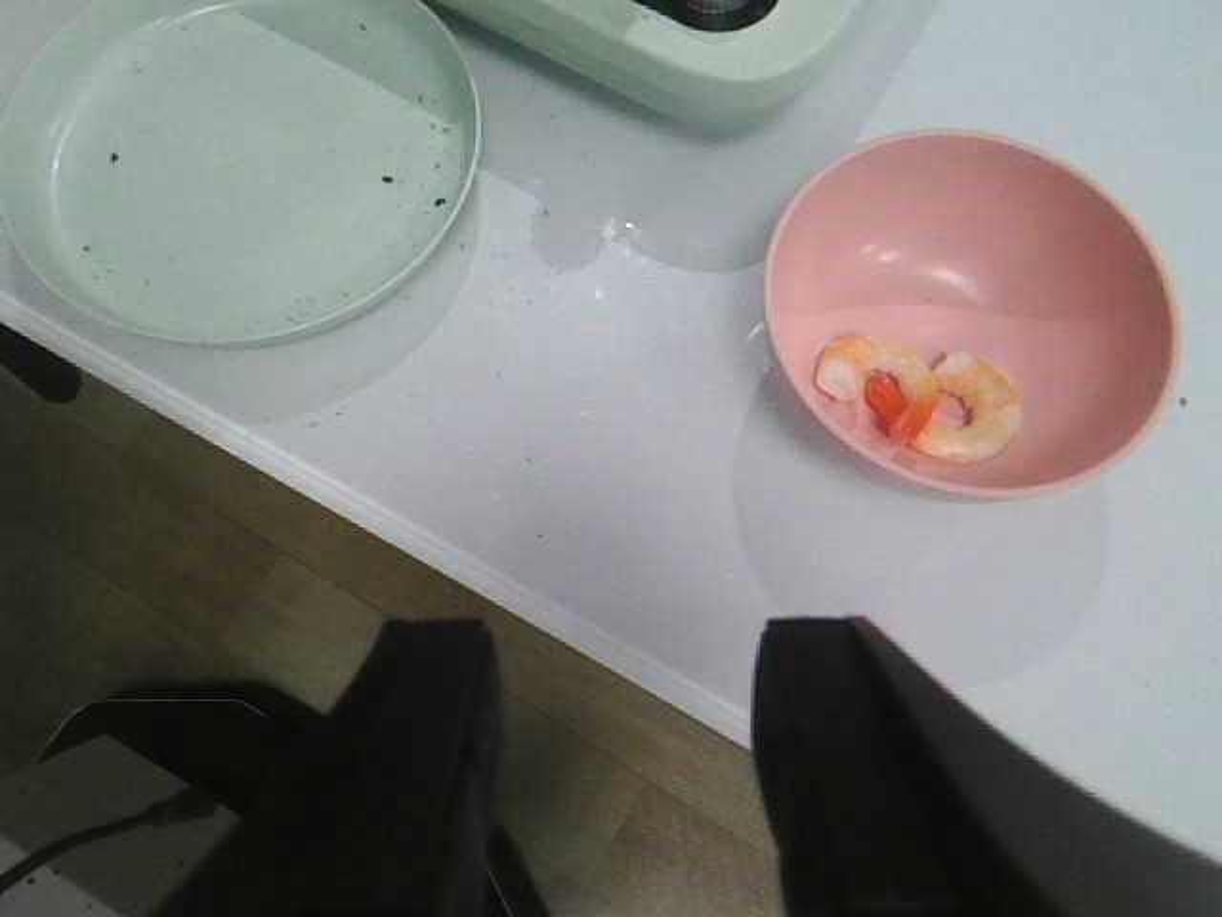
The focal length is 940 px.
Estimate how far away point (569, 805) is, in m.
1.04
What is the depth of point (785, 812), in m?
0.09
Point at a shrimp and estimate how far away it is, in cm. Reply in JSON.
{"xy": [860, 362], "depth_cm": 34.3}
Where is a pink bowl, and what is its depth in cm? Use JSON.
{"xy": [940, 239], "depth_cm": 35.7}
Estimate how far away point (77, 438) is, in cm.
118.6
